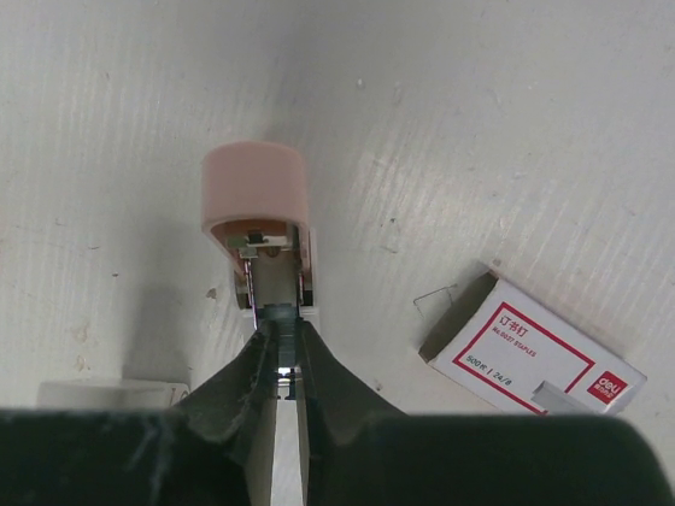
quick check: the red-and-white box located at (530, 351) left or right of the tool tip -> Right
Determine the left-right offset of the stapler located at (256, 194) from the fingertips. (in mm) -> Left: 5 mm
